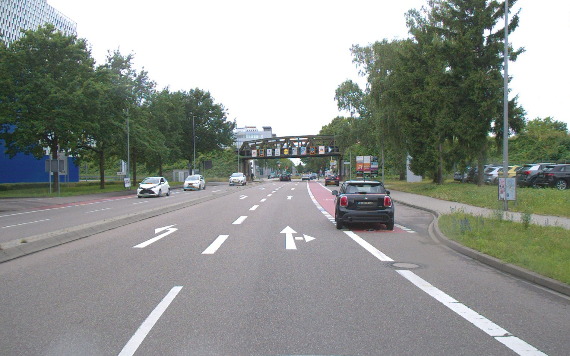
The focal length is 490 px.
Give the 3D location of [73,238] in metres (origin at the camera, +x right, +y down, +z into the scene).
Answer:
(-4.91, 1.34, 11.32)

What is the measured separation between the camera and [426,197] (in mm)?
29051

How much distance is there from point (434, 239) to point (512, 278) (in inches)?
178

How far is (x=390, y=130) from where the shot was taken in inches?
1680

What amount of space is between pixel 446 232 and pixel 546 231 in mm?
2315

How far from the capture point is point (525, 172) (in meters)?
29.2

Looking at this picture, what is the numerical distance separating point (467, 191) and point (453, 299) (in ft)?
69.5

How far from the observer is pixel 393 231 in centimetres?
1365

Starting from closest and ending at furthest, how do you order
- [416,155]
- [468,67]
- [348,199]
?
[348,199]
[468,67]
[416,155]

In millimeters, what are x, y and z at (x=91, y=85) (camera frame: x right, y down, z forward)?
(-15457, -7014, 38977)

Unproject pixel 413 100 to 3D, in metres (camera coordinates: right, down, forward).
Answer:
(9.56, -5.47, 36.19)

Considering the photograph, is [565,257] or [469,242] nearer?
[565,257]

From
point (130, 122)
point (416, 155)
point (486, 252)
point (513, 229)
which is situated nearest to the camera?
point (486, 252)

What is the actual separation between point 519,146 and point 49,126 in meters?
62.3

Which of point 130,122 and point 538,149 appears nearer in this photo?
point 130,122

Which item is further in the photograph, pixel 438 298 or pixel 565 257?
pixel 565 257

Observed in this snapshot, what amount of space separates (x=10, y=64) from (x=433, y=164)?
111 ft

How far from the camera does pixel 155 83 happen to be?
62.1 meters

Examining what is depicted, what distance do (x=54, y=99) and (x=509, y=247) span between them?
1492 inches

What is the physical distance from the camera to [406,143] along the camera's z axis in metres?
38.3

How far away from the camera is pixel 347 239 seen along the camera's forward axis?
11723mm

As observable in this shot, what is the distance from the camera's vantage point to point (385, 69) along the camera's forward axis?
4112 centimetres

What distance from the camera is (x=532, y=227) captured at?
12391mm
